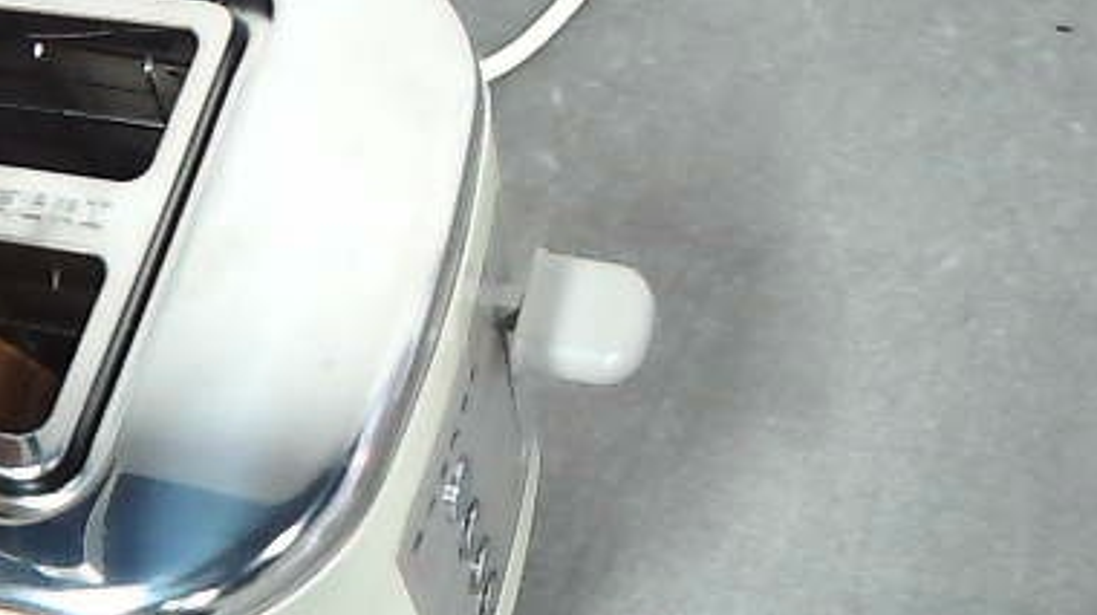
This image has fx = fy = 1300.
Query: How far should the jaws open to grab the cream lever knob seen at x=584, y=316, in centimetres?
Result: 2.8 cm
Query: What's the depth of the cream lever knob seen at x=584, y=316 in this frame, in centimetres?
Result: 27.2 cm
